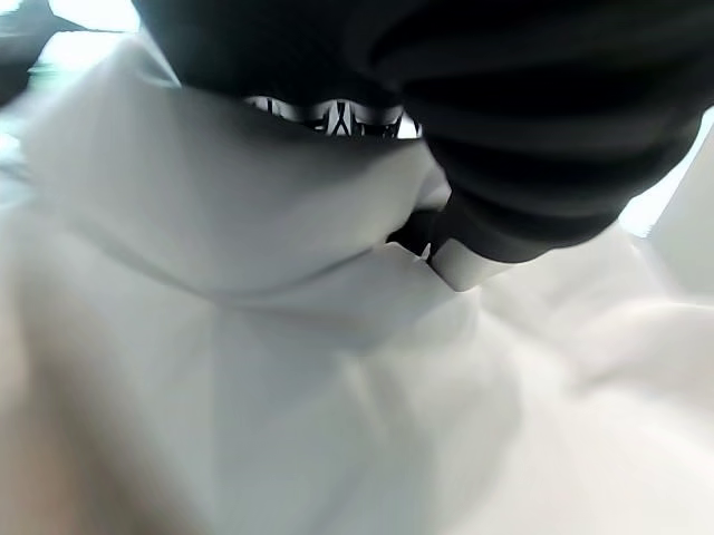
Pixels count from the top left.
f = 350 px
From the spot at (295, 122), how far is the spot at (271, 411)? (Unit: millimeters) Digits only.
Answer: 90
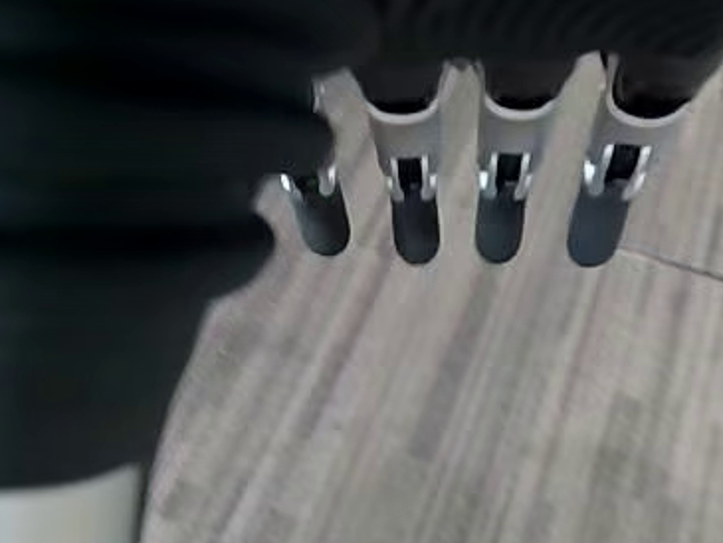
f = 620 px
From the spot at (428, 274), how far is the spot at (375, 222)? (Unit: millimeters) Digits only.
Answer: 85
